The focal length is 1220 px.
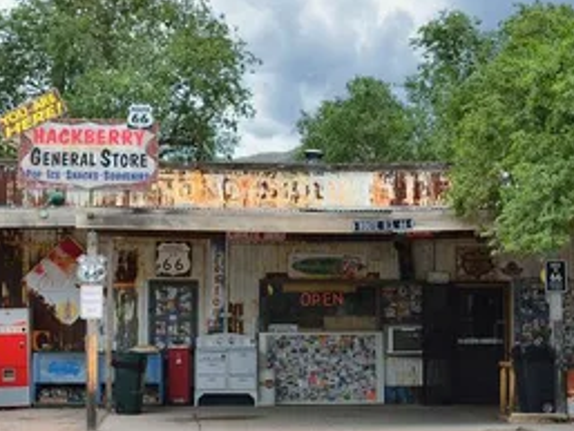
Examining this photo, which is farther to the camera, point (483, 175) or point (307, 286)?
point (307, 286)

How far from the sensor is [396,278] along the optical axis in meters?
20.6

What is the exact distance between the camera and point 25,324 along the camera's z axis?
19.7 metres

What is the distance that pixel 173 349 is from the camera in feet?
65.5

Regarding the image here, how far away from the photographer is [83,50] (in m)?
34.1

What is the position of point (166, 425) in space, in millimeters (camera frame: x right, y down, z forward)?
(-1696, 2948, 17115)

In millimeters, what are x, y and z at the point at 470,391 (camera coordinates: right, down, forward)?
(3101, 2988, 20741)

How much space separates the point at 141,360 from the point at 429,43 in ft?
81.8

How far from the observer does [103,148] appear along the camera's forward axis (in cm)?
1730

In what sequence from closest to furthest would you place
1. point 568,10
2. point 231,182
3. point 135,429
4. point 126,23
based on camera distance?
point 135,429 < point 231,182 < point 568,10 < point 126,23

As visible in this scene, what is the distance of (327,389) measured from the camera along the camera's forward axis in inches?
811

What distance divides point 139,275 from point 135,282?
0.45ft

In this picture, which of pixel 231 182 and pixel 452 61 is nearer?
pixel 231 182

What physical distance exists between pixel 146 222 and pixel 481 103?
5.18 metres

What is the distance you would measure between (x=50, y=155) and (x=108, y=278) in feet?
6.65

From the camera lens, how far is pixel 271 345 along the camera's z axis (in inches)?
803

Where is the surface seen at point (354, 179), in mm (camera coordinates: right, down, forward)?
(1085, -581, 19736)

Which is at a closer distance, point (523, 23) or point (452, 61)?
point (523, 23)

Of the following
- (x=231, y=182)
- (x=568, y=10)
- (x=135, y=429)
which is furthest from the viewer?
(x=568, y=10)

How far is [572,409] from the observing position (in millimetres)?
17788

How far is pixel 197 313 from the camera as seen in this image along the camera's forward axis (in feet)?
66.6

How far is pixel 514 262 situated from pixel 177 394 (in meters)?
5.98

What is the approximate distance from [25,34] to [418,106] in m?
13.7
